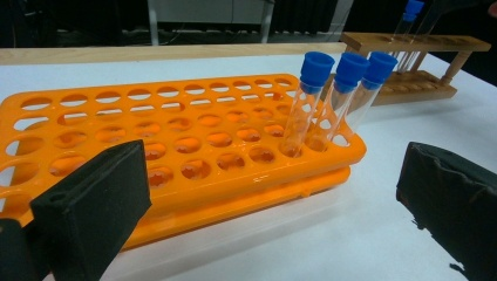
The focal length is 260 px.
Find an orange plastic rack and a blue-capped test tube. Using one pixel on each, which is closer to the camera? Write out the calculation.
Orange plastic rack: at (208, 122), depth ≈ 19.4 cm
Blue-capped test tube: at (318, 63), depth ≈ 13.2 cm
Compare the depths: 13.2 < 19.4
Answer: blue-capped test tube
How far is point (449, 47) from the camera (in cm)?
32.3
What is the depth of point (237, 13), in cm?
169.3
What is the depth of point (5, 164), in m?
0.138
